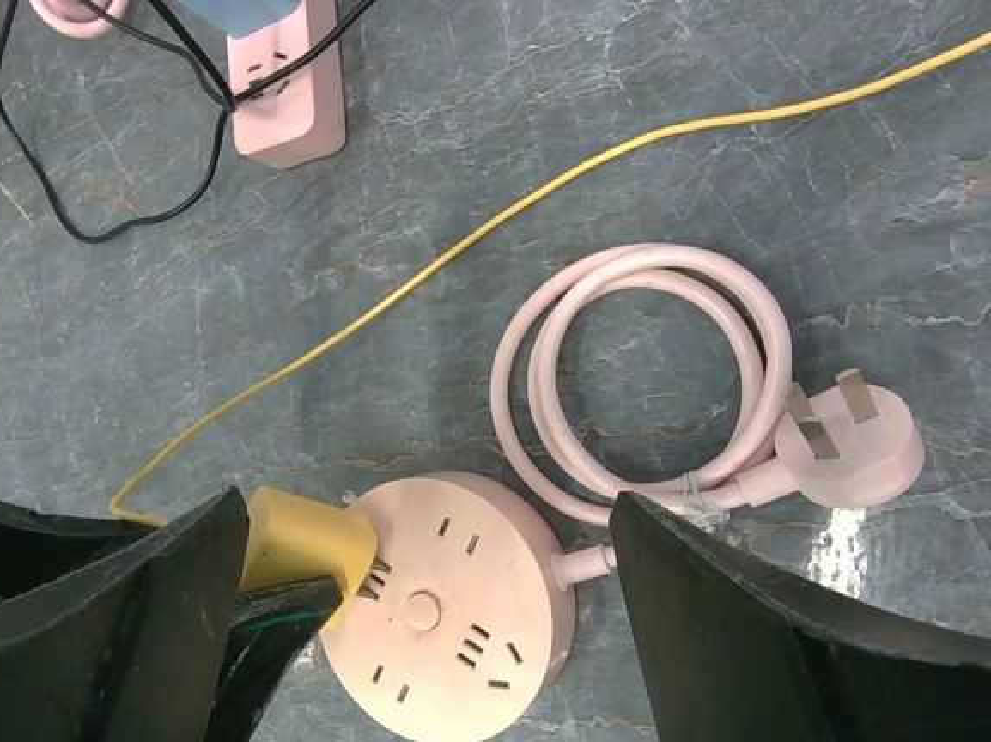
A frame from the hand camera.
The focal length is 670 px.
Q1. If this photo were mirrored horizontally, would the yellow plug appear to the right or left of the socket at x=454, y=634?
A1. right

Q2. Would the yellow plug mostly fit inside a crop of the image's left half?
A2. yes

